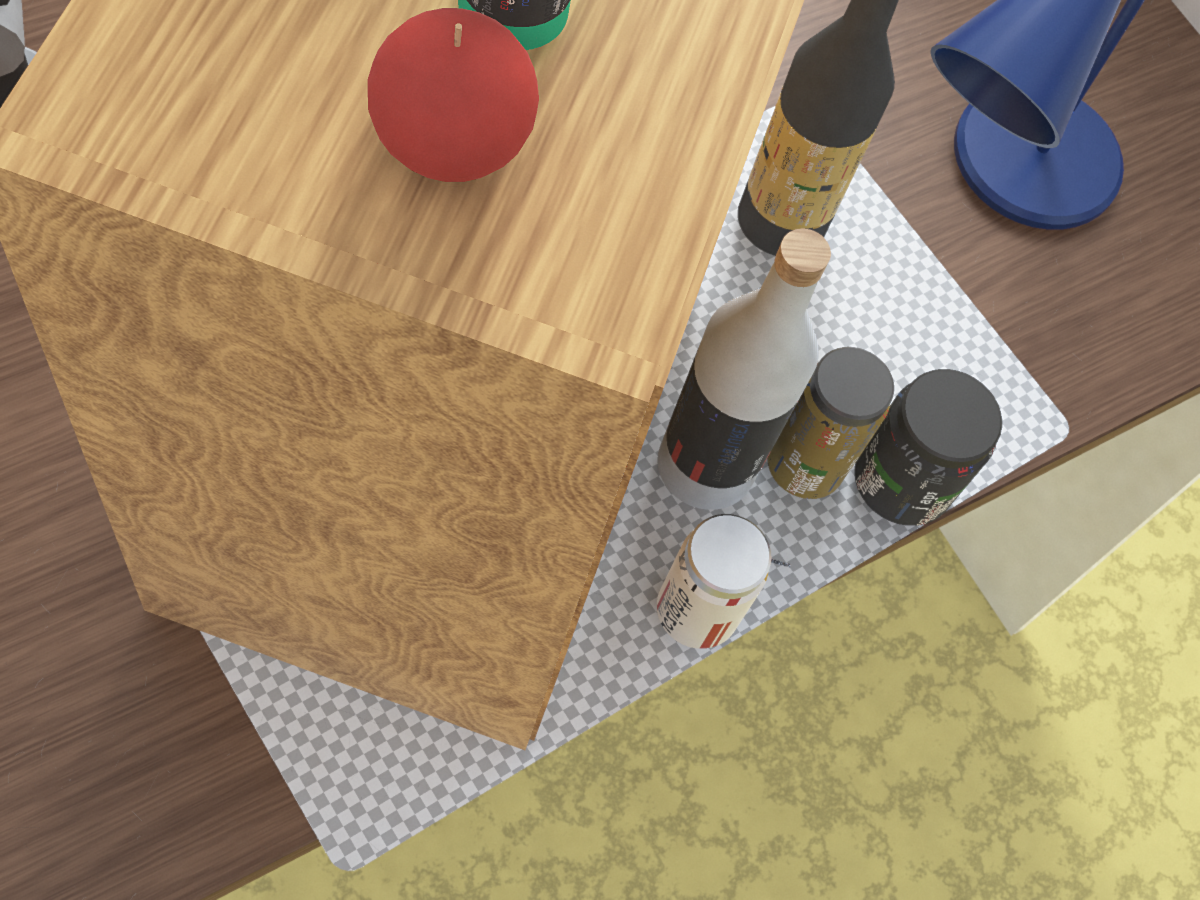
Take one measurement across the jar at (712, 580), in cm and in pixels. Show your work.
Real size: about 5.9 cm
Edge pixels: (674, 561), (753, 601)
Apparent size = sqrt((753 - 674)^2 + (601 - 561)^2) = 89 px
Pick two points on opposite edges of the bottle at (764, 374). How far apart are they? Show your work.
Real size: about 7.3 cm
Edge pixels: (701, 341), (801, 394)
Apparent size = sqrt((801 - 701)^2 + (394 - 341)^2) = 113 px
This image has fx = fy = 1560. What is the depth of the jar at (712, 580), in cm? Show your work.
Distance = focal length * real size / apparent size = 1560 * 5.9 / 89 = 103.4 cm
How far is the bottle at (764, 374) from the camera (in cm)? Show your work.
Distance = focal length * real size / apparent size = 1560 * 7.3 / 113 = 100.8 cm
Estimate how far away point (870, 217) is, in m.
1.30
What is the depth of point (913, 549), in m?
2.23
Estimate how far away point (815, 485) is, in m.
1.16
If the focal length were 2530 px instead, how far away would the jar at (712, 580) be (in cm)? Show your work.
Distance = focal length * real size / apparent size = 2530 * 5.9 / 89 = 167.7 cm
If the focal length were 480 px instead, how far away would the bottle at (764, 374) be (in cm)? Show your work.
Distance = focal length * real size / apparent size = 480 * 7.3 / 113 = 31.0 cm
